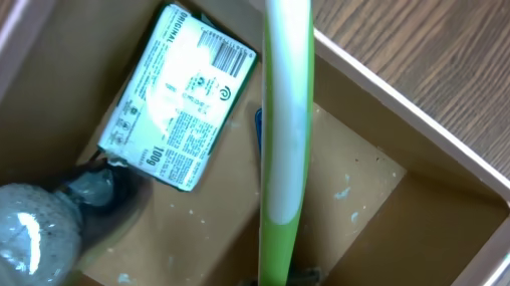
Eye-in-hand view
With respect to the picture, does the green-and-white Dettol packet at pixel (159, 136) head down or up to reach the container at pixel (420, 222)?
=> Down.
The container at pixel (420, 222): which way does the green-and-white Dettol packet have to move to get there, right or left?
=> Right.
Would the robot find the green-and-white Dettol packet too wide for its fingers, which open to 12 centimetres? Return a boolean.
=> False
